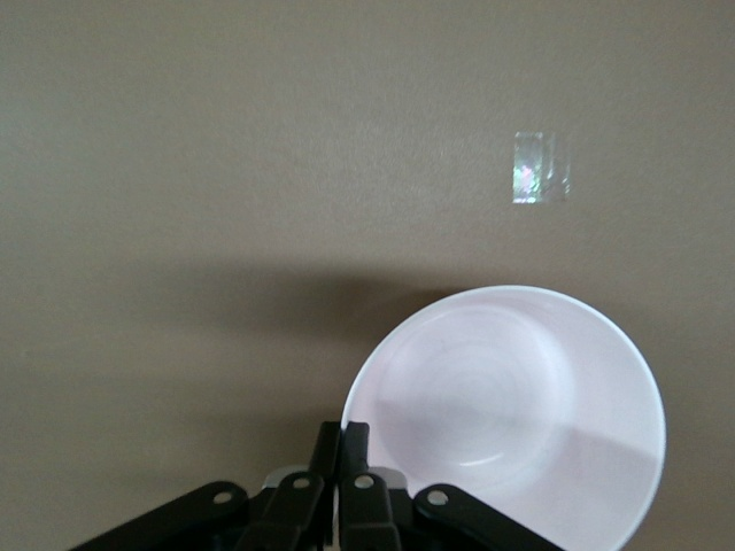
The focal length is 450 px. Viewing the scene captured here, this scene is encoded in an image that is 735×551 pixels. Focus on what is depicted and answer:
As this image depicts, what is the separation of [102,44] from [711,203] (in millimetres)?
274

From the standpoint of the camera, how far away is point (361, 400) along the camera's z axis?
19.4cm

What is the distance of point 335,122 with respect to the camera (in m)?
0.193

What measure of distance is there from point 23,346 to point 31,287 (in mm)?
29

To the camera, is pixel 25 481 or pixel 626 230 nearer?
pixel 626 230

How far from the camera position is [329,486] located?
0.125 meters

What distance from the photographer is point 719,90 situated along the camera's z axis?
18.5 centimetres

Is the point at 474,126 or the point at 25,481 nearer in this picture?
the point at 474,126

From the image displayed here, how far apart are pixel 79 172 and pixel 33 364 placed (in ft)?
0.310

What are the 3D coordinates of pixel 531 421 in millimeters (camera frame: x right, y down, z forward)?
(72, 63, 199)

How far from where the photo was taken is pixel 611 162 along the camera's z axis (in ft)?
0.625

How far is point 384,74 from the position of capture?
190 millimetres

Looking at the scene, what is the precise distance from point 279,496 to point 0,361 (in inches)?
7.29

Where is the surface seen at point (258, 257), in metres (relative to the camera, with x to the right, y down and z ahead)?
(-0.051, -0.010, 0.201)

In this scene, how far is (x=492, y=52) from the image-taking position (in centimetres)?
18.7

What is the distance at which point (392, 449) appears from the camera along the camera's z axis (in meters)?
0.200
